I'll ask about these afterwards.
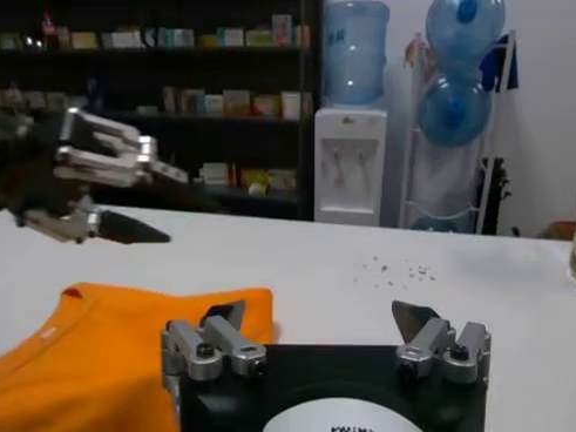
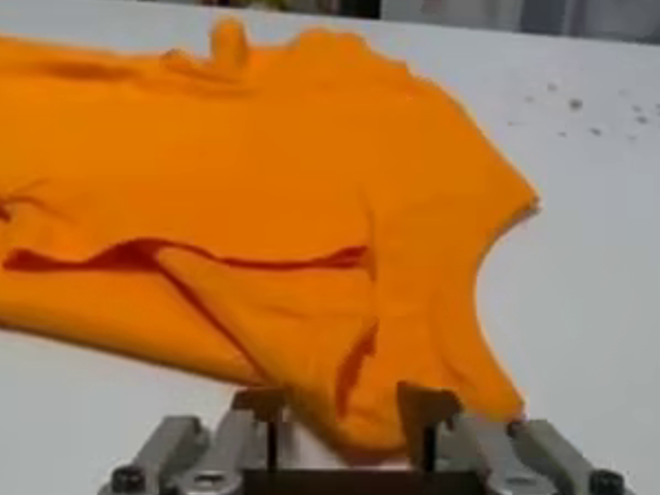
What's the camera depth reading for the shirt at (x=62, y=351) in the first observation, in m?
About 0.39 m
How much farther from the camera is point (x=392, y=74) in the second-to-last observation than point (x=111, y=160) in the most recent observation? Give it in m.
1.42 m
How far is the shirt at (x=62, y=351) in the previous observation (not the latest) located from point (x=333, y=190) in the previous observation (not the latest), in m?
About 1.43 m
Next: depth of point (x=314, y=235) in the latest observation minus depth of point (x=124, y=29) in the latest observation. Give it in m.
About -0.27 m
